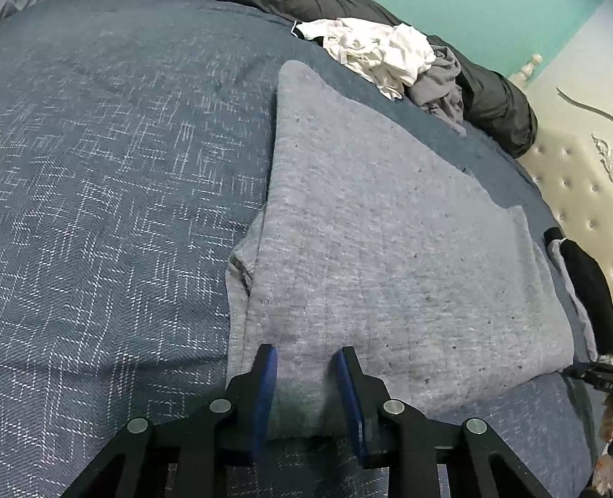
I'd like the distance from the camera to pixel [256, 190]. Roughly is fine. 6 inches
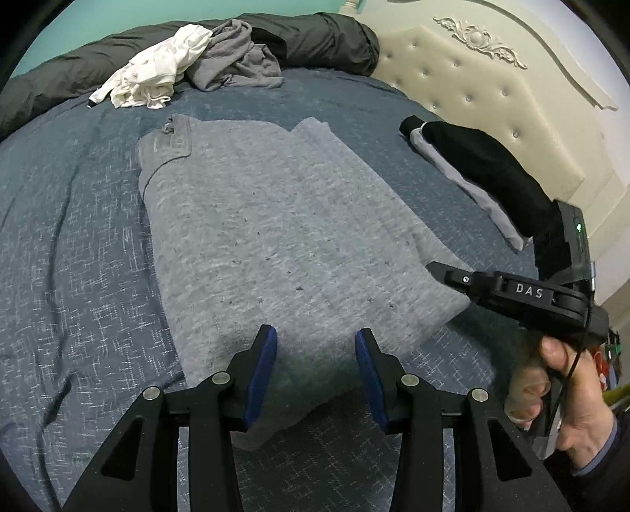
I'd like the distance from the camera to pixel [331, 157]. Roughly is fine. 9 inches
